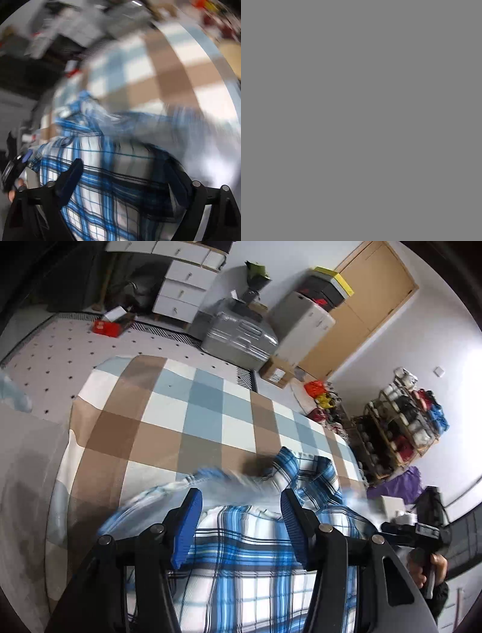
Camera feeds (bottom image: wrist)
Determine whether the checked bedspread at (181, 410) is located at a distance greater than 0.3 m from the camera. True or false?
false

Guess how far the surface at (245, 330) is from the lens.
roughly 0.950 m

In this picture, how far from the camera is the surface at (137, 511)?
roughly 0.142 m

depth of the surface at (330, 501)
roughly 0.253 m

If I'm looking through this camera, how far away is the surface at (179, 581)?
roughly 0.127 m

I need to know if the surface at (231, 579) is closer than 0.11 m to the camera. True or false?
false

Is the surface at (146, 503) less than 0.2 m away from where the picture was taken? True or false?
true

